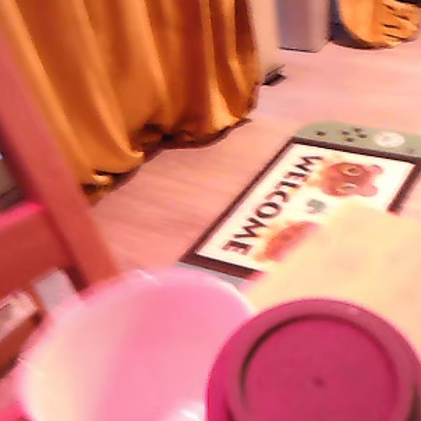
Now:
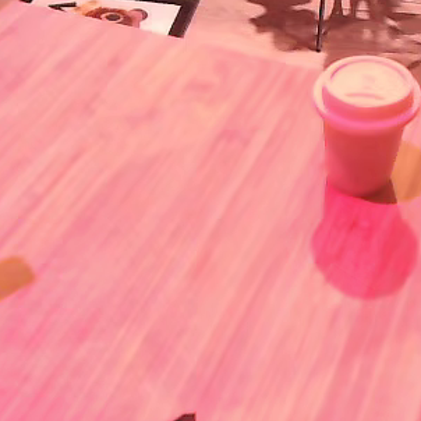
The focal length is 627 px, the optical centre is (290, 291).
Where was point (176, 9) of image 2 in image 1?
[409, 166]
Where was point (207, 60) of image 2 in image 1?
out of view
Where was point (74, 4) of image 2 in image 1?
[321, 158]
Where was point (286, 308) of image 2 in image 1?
out of view
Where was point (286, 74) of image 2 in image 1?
out of view
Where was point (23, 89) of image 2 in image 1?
[361, 275]
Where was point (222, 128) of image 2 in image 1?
out of view
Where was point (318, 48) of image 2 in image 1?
out of view
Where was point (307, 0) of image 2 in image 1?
out of view
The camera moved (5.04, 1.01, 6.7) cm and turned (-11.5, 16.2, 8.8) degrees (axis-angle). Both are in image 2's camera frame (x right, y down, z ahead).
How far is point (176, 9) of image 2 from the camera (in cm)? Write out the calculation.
Same point in image 1: (409, 166)
Lens distortion: small
Corrected for the turn = (409, 166) rotated by (11.5, -16.2, -8.8) degrees = (200, 25)
Shift in x = 200 - 176 = 24 px
Pixels from centre = 200 - 290 = -90 px
Depth = (focal length * move right - pixels from centre * move ahead) / shift = (627 * 5.04 - (-90) * 6.7) / 24 = (3160.08 - (-603)) / 24 = 3763.08 / 24 = 156.8 cm
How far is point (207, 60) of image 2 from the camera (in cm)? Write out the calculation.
Same point in image 1: out of view, so can't triangulate
Depth ~ 28.8 cm
